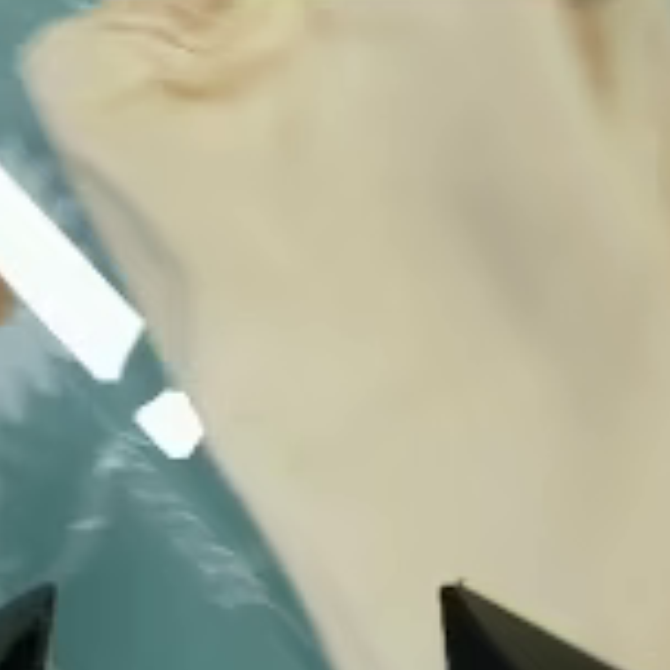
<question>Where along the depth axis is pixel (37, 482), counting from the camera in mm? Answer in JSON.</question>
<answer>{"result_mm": 434}</answer>
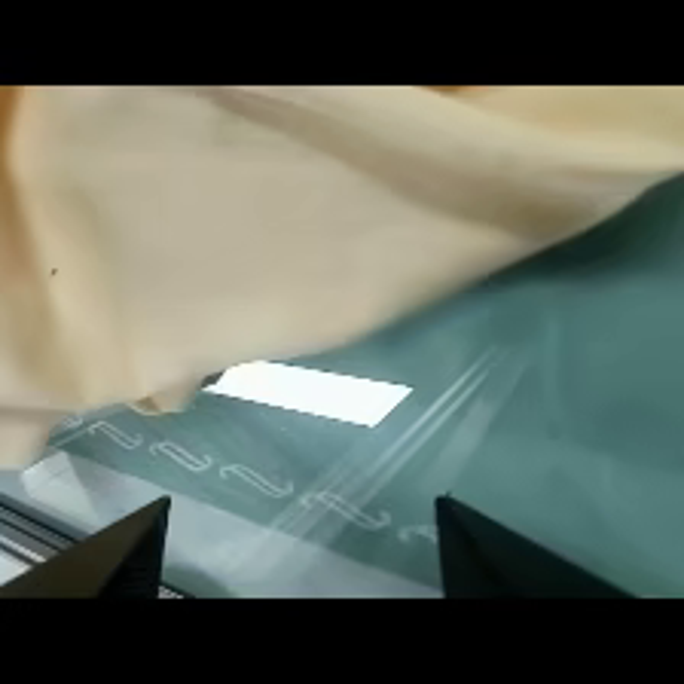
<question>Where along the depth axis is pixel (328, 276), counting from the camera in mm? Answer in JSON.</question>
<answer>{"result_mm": 186}</answer>
